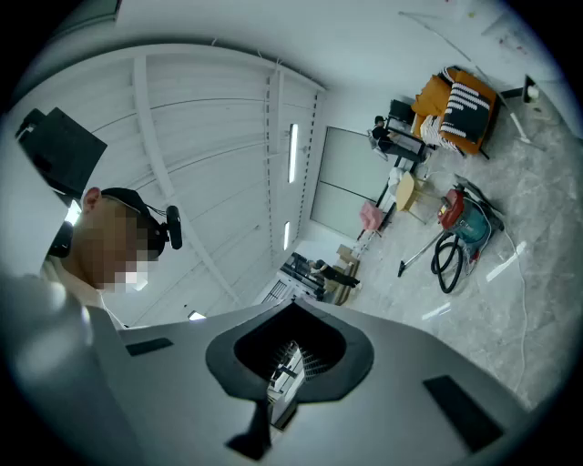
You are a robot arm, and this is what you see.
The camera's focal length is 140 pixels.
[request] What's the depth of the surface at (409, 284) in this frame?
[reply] ~1.383 meters
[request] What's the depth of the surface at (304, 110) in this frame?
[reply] ~2.701 meters
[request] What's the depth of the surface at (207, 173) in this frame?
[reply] ~1.648 meters
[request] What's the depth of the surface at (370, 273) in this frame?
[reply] ~3.186 meters
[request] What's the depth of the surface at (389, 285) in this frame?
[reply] ~1.925 meters
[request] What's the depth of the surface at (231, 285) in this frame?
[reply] ~3.308 meters
